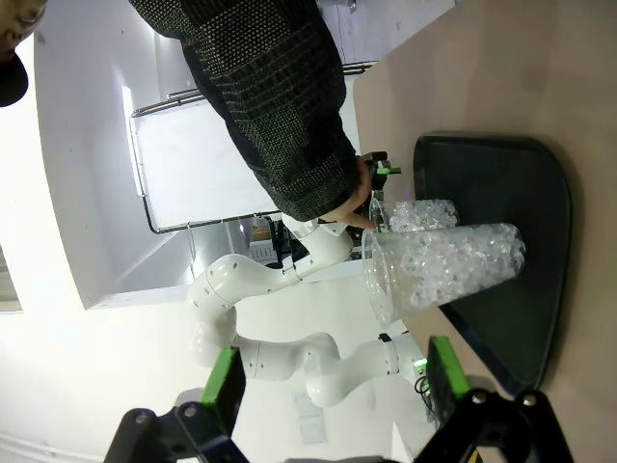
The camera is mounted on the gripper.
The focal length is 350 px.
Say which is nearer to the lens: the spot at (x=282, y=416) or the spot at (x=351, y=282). The spot at (x=351, y=282)
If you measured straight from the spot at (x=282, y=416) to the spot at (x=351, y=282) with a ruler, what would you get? 1.15 m
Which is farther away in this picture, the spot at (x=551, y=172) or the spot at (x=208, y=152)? The spot at (x=208, y=152)
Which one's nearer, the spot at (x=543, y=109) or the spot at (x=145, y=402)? The spot at (x=543, y=109)
